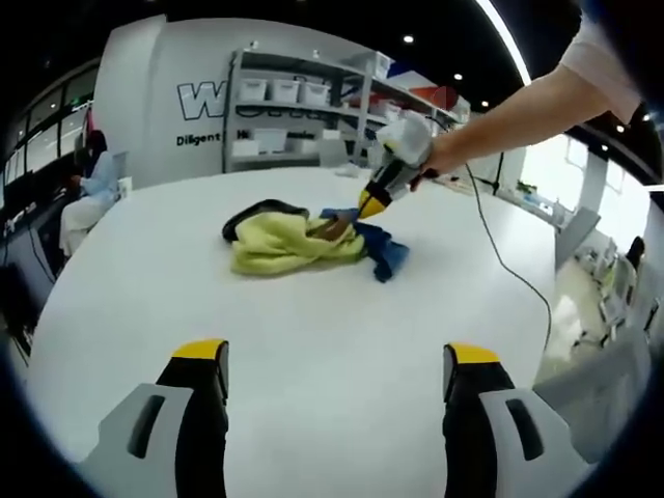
In this photo, of the crumpled garment at (295, 242) and the white round table at (310, 311), the one closer to the camera is the white round table.
Straight-line distance, the crumpled garment at (295, 242) to the white round table at (310, 311): 11 cm.
The camera sees point (435, 372) at a depth of 19 cm.
Measured in 3D, the distance from point (270, 112) to point (435, 372) is 288 cm.
